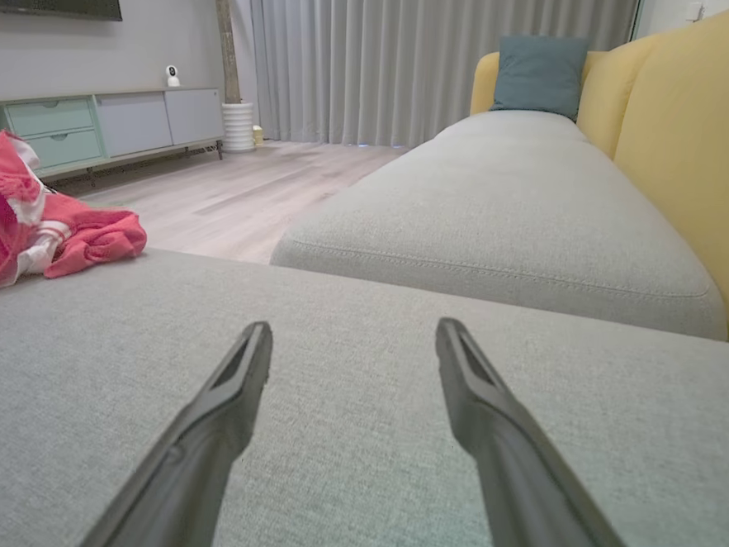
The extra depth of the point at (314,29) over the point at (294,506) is 340.8 centimeters.
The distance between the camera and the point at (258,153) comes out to 334.9 centimeters.
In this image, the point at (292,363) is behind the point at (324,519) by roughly 8.3 centimeters.
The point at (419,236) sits 51.8 centimeters from the camera.
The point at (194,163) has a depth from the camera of 292.2 centimeters.
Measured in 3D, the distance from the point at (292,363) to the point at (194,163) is 306.6 centimeters.
